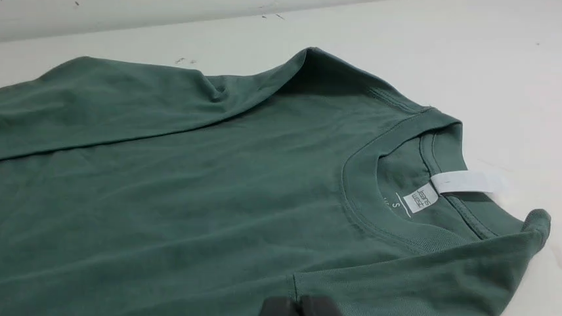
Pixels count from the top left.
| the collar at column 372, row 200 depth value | 15 inches. |
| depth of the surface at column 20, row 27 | 30 inches. |
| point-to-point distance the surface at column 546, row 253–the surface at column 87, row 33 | 24 inches. |
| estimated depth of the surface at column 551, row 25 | 25 inches. |
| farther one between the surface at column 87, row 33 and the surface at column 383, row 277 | The surface at column 87, row 33. |
